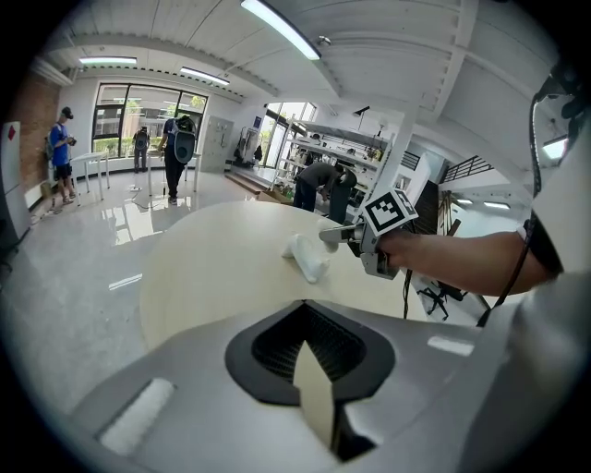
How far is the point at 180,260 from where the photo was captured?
27.9 centimetres

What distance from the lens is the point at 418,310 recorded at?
0.377 meters

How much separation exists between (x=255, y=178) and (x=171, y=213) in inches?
118.83

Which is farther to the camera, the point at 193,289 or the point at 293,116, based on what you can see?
the point at 293,116

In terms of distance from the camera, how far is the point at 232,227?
0.479m

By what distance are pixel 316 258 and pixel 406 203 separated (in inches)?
10.28

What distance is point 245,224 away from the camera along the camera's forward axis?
20.88 inches

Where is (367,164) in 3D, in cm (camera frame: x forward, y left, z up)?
(195.1, -109.5, 108.9)

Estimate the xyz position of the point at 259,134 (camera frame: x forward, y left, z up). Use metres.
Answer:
(4.914, 1.632, 4.074)

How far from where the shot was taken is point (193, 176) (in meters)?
3.252

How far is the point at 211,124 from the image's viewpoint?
3.245 meters

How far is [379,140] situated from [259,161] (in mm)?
5063

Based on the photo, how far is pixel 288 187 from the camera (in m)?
3.050

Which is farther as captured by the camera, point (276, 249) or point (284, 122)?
point (284, 122)

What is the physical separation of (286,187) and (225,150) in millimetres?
3158

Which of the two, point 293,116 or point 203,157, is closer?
point 293,116

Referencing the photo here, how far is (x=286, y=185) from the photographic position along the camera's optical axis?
3104 millimetres

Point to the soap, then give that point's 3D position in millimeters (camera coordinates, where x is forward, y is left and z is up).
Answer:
[305, 257], at (396, -18, -68)
